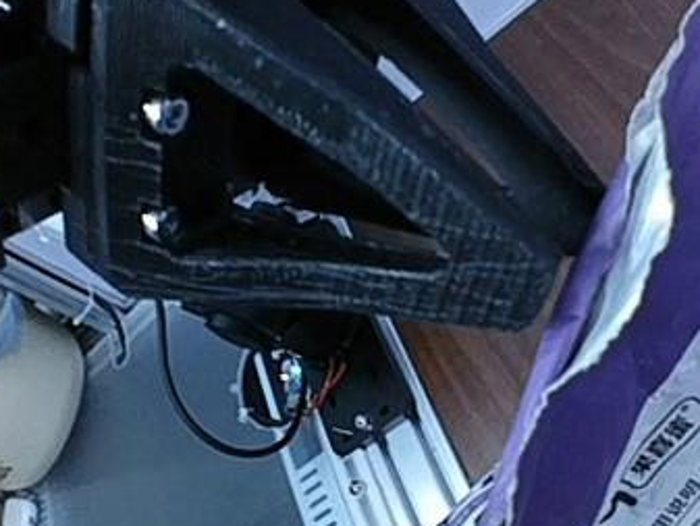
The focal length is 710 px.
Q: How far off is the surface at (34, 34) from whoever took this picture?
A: around 102 millimeters
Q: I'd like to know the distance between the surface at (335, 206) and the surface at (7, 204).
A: around 57 millimeters
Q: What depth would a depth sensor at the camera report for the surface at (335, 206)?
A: around 123 millimeters
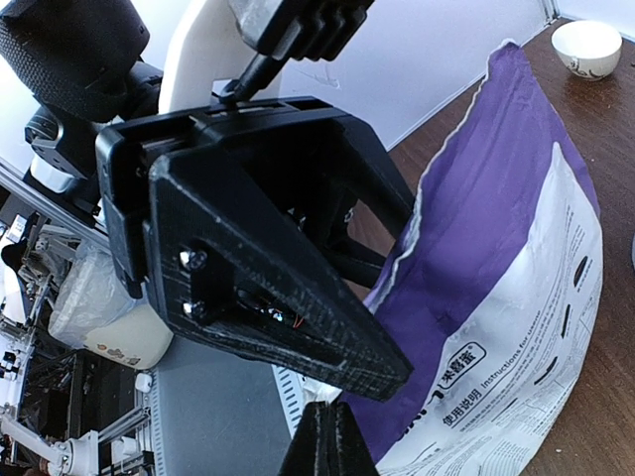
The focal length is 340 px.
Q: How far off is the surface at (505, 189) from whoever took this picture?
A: around 104 millimeters
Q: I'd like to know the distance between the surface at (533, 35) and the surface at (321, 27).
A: around 752 millimeters
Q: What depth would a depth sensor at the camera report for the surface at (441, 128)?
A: around 524 millimeters
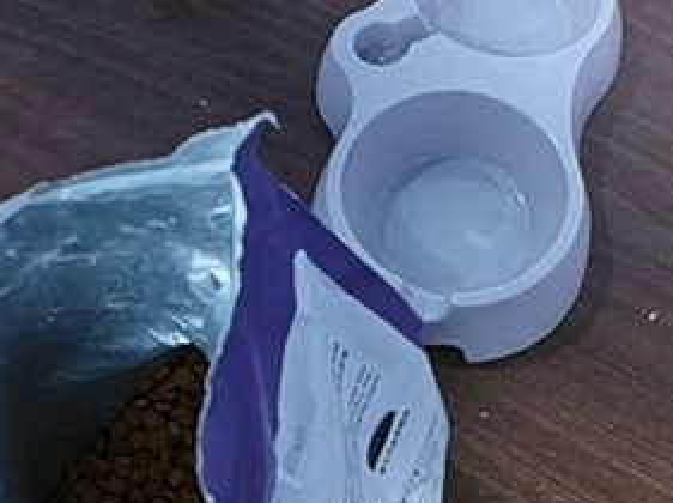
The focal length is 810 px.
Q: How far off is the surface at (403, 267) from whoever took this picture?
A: around 456 millimeters
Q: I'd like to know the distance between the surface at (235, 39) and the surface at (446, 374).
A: around 271 millimeters
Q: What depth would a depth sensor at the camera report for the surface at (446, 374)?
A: around 432 millimeters
